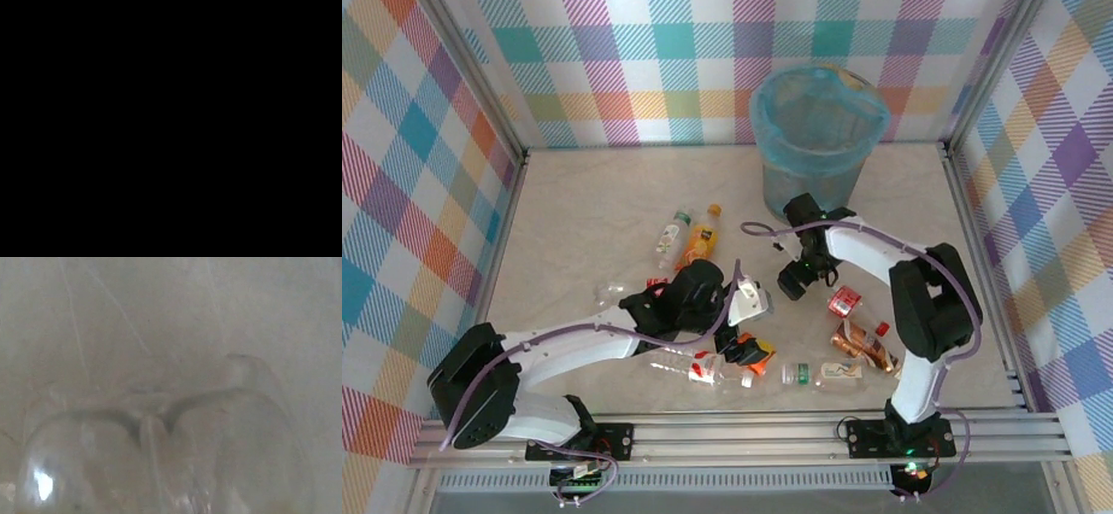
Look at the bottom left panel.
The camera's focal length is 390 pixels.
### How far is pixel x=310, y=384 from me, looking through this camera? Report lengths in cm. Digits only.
11.7

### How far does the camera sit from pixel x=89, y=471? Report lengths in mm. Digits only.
97

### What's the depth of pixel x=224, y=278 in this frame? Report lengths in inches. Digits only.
4.1

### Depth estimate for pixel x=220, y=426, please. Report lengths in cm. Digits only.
10.7

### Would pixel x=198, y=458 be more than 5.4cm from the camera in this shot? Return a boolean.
True

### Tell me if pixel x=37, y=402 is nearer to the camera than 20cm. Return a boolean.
True

